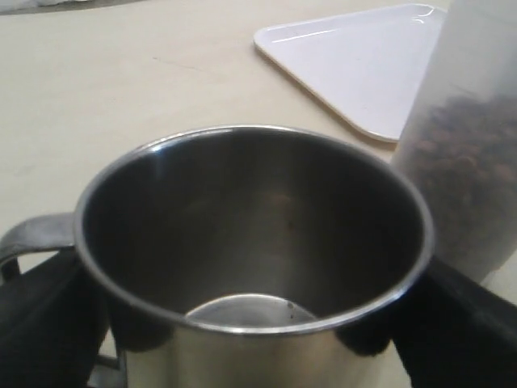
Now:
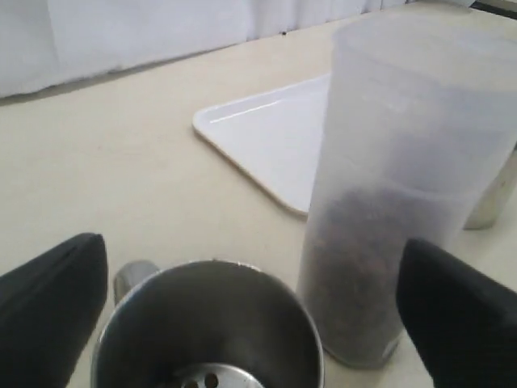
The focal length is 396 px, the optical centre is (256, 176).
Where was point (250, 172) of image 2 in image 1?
[318, 93]
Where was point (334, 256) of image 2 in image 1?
[444, 159]
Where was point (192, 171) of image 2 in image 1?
[253, 88]
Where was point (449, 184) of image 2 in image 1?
out of view
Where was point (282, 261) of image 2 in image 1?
hidden
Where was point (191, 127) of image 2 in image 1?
[252, 45]
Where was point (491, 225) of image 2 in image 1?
out of view
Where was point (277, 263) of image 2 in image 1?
hidden
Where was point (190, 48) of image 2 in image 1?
out of view
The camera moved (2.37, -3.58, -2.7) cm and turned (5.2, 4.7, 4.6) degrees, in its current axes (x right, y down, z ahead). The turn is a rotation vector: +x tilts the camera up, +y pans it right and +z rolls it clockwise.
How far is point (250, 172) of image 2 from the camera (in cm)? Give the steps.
Match in image 1: (318, 93)
Lens distortion: small
Without the rotation = (318, 93) rotated by (-5.2, -4.7, -4.6) degrees = (279, 127)
Parallax in y = 127 − 172 = -45 px
Pixels from centre = 127 − 176 = -49 px
Depth = (focal length × move down − pixels from centre × move ahead) / parallax = (396 × (-3.58) − (-49) × (-2.7)) / (-45) = (-1417.68 − 132.3) / (-45) = -1549.98 / (-45) = 34.4 cm
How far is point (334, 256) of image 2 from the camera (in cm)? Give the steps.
Match in image 1: (444, 159)
Lens distortion: small
Without the rotation = (444, 159) rotated by (-5.2, -4.7, -4.6) degrees = (405, 182)
Parallax in y = 182 − 256 = -74 px
Pixels from centre = 182 − 176 = 6 px
Depth = (focal length × move down − pixels from centre × move ahead) / parallax = (396 × (-3.58) − 6 × (-2.7)) / (-74) = (-1417.68 − (-16.2)) / (-74) = -1401.48 / (-74) = 18.9 cm
